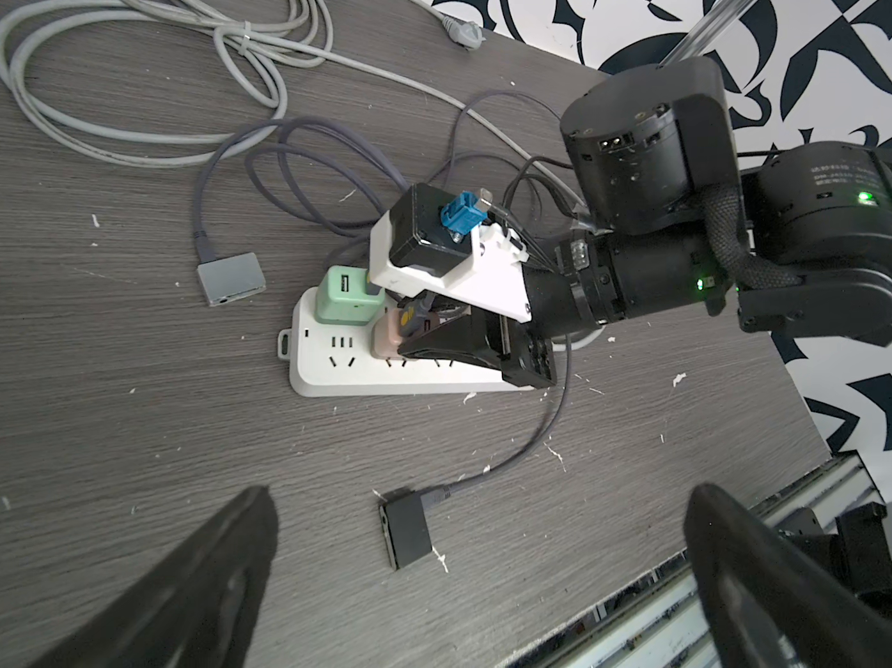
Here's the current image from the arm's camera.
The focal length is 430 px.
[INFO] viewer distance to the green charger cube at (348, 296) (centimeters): 29.6
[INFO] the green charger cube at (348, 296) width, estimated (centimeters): 4.7
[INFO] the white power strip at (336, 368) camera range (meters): 0.313
